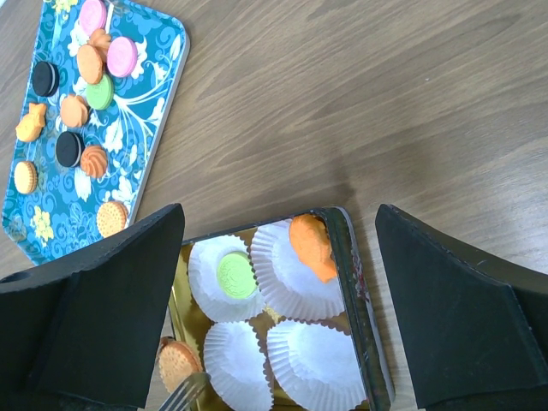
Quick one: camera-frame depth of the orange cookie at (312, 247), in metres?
0.248 meters
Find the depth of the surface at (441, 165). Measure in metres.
0.233 meters
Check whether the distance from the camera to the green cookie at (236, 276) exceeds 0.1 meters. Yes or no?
Yes
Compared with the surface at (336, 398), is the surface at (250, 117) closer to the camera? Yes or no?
No
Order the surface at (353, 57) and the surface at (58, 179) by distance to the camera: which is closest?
The surface at (353, 57)
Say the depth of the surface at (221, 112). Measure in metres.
0.319 meters
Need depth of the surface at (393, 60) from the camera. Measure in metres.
0.243 meters
